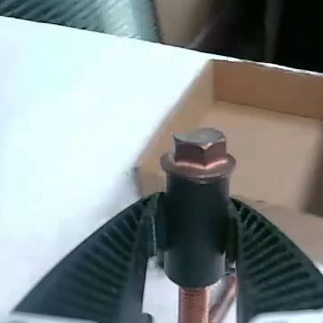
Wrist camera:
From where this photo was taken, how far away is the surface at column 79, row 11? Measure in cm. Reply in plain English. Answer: The distance between the lens and the surface at column 79, row 11 is 95.3 centimetres.
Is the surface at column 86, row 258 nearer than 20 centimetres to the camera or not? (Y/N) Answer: Y
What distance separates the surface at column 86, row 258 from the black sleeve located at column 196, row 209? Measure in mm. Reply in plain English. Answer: The straight-line distance between the surface at column 86, row 258 and the black sleeve located at column 196, row 209 is 38 millimetres.
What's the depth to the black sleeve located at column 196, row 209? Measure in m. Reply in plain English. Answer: In this image, the depth of the black sleeve located at column 196, row 209 is roughly 0.128 metres.
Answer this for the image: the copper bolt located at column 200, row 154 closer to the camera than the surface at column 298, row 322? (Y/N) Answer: N
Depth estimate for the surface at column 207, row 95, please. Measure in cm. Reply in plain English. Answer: The estimated depth of the surface at column 207, row 95 from the camera is 39.0 centimetres.
